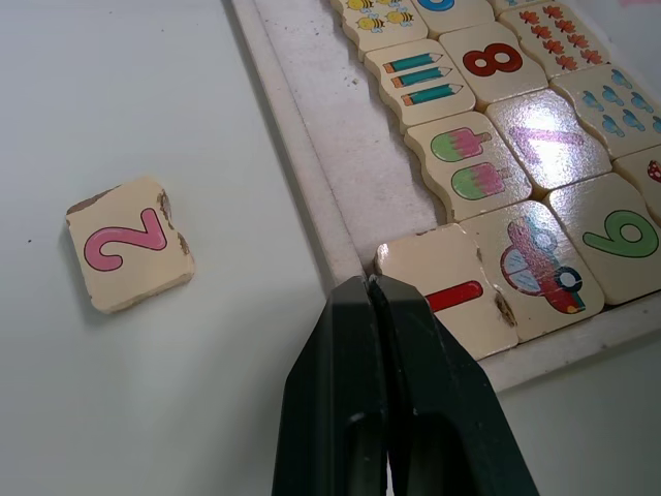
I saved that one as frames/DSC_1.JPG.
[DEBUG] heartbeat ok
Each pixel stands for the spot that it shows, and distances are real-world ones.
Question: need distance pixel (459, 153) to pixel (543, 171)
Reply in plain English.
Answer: Best guess: 2.6 centimetres.

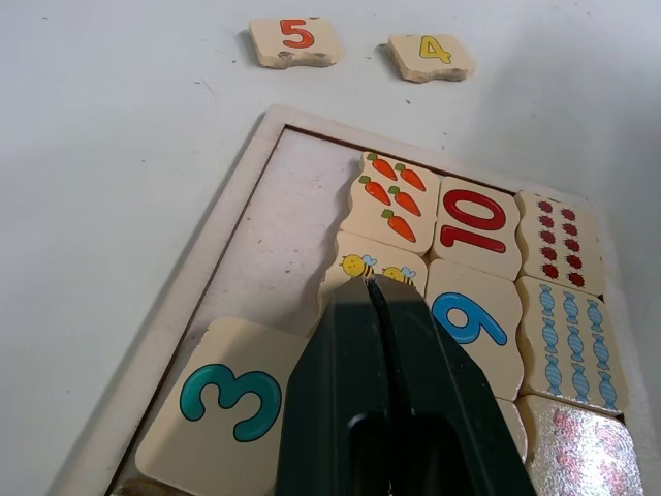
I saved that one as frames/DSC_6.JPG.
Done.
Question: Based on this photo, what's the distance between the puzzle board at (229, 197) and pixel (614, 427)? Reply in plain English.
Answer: Roughly 11.8 centimetres.

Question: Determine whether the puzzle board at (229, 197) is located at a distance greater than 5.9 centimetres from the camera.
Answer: Yes

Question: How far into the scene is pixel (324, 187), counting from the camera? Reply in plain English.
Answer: That's 13.1 centimetres.

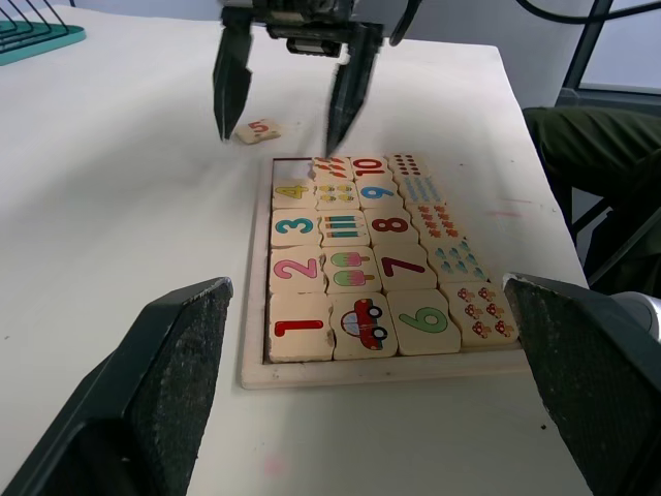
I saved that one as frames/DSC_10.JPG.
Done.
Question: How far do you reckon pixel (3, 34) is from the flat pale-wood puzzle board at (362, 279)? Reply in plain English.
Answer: 62.5 centimetres or so.

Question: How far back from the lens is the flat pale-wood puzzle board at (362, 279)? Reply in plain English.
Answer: Maybe 20.4 centimetres.

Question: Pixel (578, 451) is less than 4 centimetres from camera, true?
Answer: No

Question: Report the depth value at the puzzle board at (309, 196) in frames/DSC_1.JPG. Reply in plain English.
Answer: Depth: 11.8 centimetres.

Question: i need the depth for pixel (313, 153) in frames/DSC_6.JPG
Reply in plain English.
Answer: The depth is 13.8 centimetres.

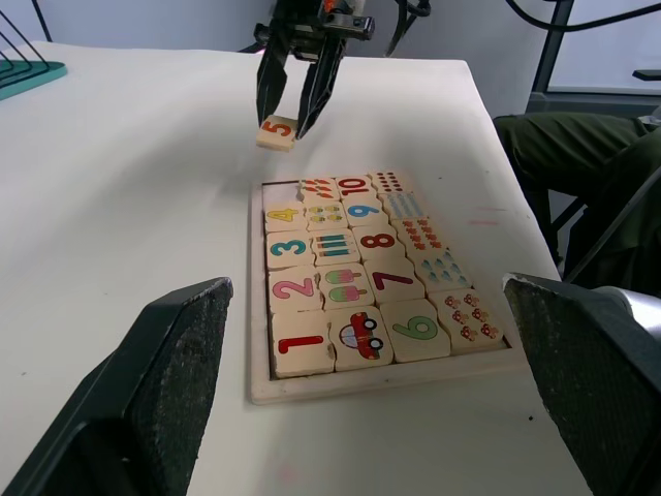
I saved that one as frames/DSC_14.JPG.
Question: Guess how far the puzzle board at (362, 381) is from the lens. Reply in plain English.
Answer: I'd say 17.8 centimetres.

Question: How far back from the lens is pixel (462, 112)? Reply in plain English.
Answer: About 46.3 centimetres.

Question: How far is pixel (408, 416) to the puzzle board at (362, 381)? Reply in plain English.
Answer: Close to 2.4 centimetres.

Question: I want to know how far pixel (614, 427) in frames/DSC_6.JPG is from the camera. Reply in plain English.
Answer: Roughly 9.9 centimetres.

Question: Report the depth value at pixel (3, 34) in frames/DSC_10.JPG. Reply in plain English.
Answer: Maybe 52.7 centimetres.

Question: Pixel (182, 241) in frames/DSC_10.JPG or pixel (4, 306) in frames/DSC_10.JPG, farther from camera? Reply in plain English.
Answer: Pixel (182, 241) in frames/DSC_10.JPG is further away.

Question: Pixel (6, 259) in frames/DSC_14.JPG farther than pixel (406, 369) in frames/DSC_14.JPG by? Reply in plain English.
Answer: By about 5.8 centimetres.

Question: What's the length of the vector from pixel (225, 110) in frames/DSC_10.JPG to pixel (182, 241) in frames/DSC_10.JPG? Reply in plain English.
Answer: roughly 9.0 centimetres

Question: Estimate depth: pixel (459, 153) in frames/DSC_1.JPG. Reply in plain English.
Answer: That's 12.5 centimetres.

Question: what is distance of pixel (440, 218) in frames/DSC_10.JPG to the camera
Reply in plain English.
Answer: 24.9 centimetres from the camera.

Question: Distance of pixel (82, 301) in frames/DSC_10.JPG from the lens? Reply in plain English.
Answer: Its depth is about 18.8 centimetres.

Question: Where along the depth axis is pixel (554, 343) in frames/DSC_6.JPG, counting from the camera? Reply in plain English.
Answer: It's 11.0 centimetres away.

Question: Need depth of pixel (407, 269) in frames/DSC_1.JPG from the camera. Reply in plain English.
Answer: Close to 10.8 centimetres.

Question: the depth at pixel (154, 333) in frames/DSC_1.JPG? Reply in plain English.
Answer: Estimated at 10.3 centimetres.

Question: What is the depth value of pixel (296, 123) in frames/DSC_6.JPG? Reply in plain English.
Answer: The camera is 14.4 centimetres from pixel (296, 123) in frames/DSC_6.JPG.

